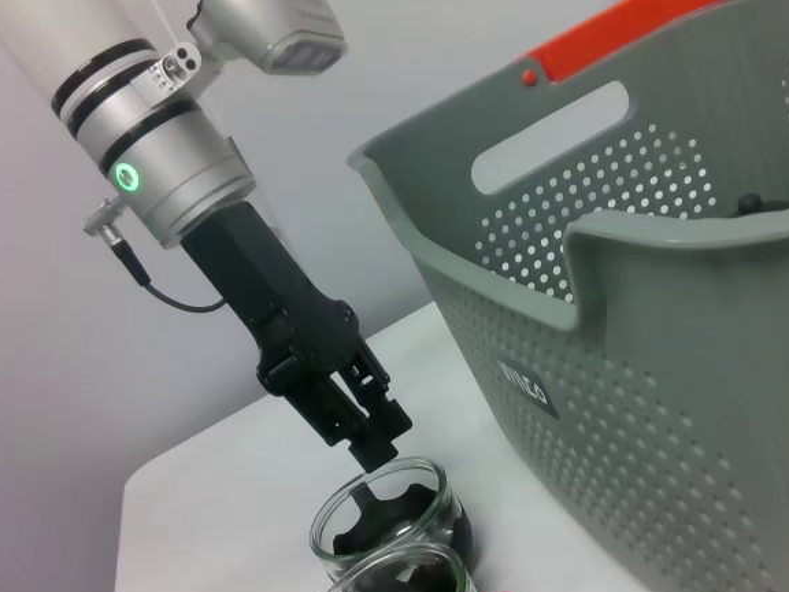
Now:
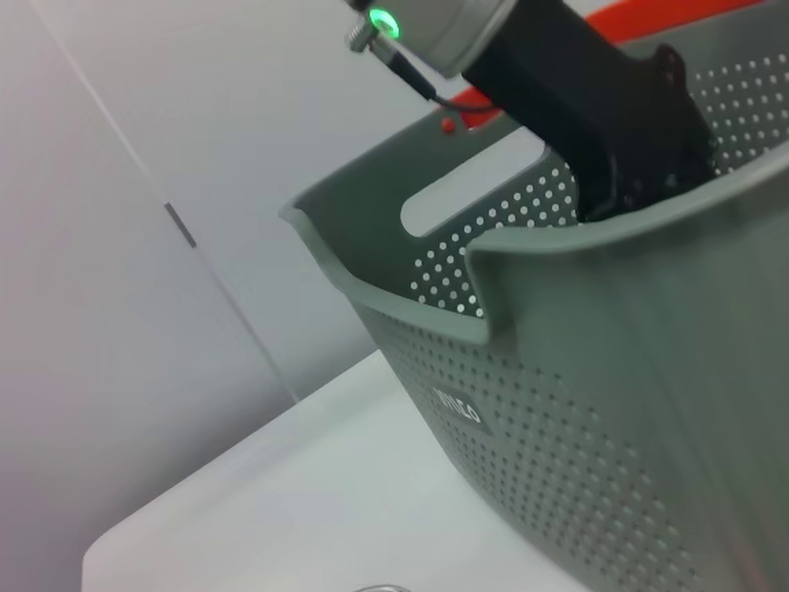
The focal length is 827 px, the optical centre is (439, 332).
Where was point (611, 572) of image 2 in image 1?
[674, 573]
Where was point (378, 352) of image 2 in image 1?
[433, 307]
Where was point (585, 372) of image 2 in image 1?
[682, 374]
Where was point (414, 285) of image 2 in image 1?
[479, 245]
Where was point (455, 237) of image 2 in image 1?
[526, 198]
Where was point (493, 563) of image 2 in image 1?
[542, 542]
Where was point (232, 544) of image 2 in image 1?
[275, 490]
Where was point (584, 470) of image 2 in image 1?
[661, 471]
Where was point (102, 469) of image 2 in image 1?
[150, 400]
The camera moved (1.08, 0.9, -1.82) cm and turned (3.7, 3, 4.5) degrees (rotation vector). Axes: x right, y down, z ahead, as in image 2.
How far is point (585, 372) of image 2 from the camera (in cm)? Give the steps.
Same point in image 1: (682, 374)
Lens distortion: small
Without the rotation = (682, 374) rotated by (-3.7, -3, -4.5) degrees = (641, 409)
Disparity in x = 641 - 585 = 56 px
Pixels from centre = 641 - 439 = 202 px
Depth = (focal length * move right - pixels from centre * move ahead) / disparity = (827 * 1.08 - 202 * (-1.82)) / 56 = (893.16 - (-367.64)) / 56 = 1260.8 / 56 = 22.5 cm
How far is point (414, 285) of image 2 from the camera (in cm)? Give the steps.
Same point in image 1: (479, 245)
Lens distortion: small
Without the rotation = (479, 245) rotated by (-3.7, -3, -4.5) degrees = (431, 298)
Disparity in x = 431 - 414 = 17 px
Pixels from centre = 431 - 439 = -8 px
Depth = (focal length * move right - pixels from centre * move ahead) / disparity = (827 * 1.08 - (-8) * (-1.82)) / 17 = (893.16 - 14.56) / 17 = 878.6 / 17 = 51.7 cm
